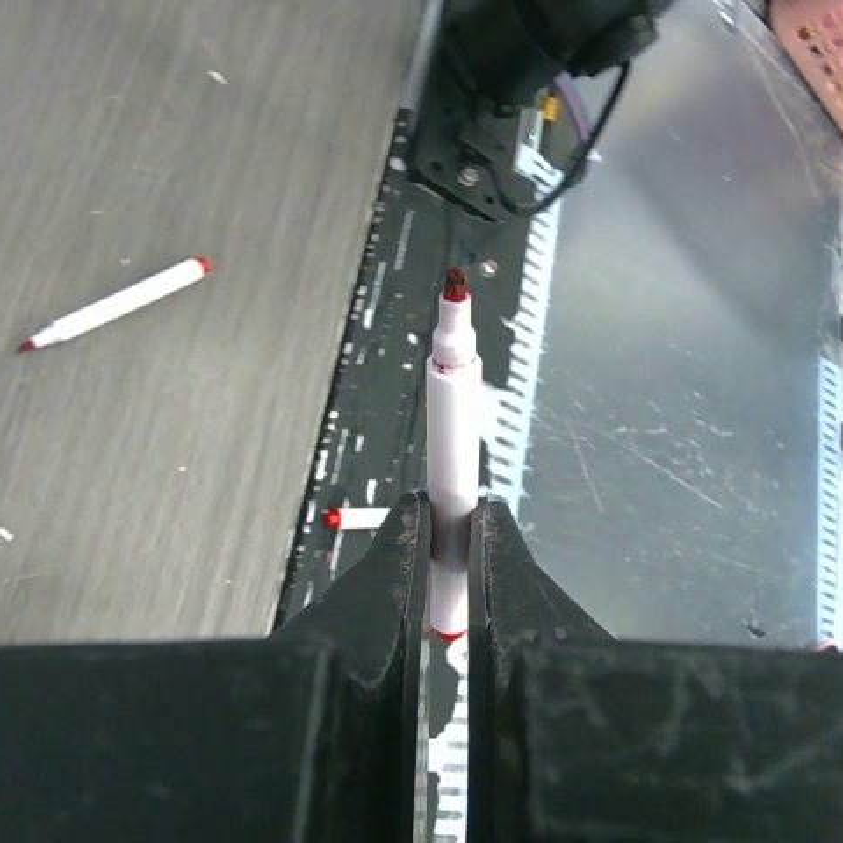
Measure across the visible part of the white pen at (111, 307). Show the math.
Actual size ≈ 8.6 cm
Opposite edges: (20, 350), (209, 262)
Apparent size = sqrt((209 - 20)^2 + (350 - 262)^2) = 208 px
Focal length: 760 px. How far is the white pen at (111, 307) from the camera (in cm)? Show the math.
Depth = focal length * actual size / apparent size = 760 * 8.6 / 208 = 31.4 cm
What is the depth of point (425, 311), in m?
0.423
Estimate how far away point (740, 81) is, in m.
0.696
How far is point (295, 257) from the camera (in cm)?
37.9
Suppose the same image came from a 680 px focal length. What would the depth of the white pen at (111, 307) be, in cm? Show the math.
Depth = focal length * actual size / apparent size = 680 * 8.6 / 208 = 28.1 cm
